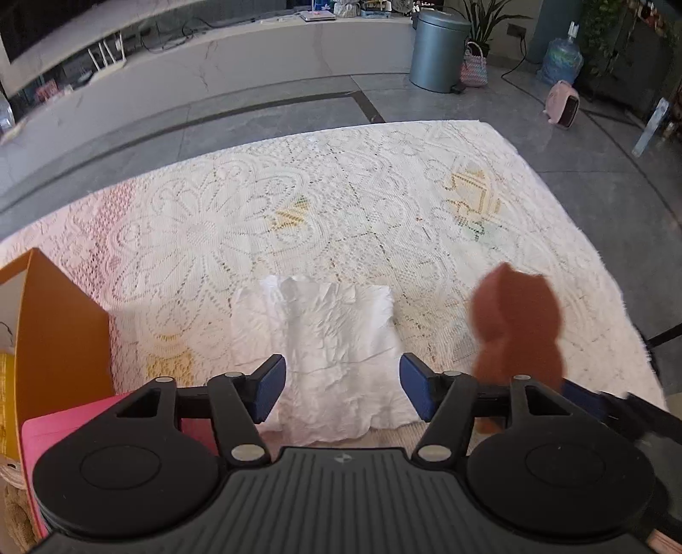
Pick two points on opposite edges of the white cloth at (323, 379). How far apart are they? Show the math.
True span: about 12.0 cm
Edge pixels: (301, 277), (336, 440)
Apparent span = sqrt((336 - 301)^2 + (440 - 277)^2) = 167 px
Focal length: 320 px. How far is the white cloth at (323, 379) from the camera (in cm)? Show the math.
Depth = focal length * true span / apparent span = 320 * 12.0 / 167 = 23.0 cm
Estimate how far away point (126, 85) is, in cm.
101.1
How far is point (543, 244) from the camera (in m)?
0.311
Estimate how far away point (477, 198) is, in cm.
33.8
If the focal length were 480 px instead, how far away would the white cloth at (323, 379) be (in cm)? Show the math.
Depth = focal length * true span / apparent span = 480 * 12.0 / 167 = 34.5 cm
